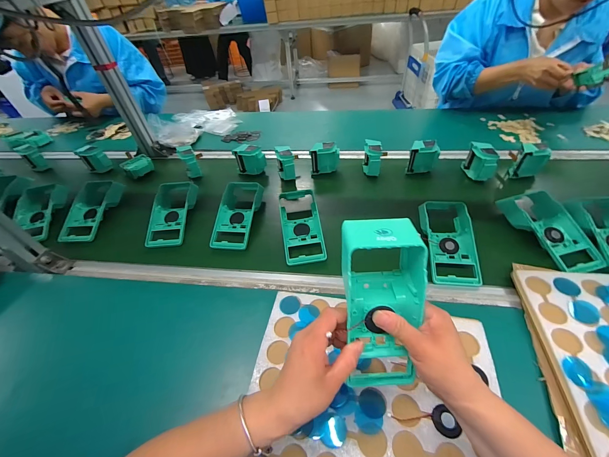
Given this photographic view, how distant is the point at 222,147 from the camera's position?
3.008ft

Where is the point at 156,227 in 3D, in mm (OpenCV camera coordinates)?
(-345, -2, 628)

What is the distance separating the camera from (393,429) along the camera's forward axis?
33.3 centimetres

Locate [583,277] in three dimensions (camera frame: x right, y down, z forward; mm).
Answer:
(466, 82, 451)

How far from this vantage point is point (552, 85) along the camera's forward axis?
762 mm

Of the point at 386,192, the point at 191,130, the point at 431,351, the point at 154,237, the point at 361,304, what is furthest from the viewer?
the point at 191,130

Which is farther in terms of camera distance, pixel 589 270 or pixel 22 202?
pixel 22 202

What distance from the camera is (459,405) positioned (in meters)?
0.250

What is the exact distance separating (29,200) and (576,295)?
1254 mm

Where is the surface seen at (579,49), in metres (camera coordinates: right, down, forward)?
(0.847, -0.550, 0.830)

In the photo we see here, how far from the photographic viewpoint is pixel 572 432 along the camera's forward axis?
328 mm

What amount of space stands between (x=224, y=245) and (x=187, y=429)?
0.357 metres

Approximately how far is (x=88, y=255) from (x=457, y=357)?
762mm

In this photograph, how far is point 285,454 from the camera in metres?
0.325

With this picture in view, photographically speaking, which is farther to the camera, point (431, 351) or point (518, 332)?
point (518, 332)

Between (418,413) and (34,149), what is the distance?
4.505ft

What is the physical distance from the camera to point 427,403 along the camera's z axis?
349mm

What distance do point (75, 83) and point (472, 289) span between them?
156.6 centimetres

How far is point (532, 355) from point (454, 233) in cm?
24.1

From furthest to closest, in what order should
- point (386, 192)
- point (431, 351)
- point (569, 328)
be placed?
point (386, 192), point (569, 328), point (431, 351)

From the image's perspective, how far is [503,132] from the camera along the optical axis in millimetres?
859

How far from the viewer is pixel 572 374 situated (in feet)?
1.164
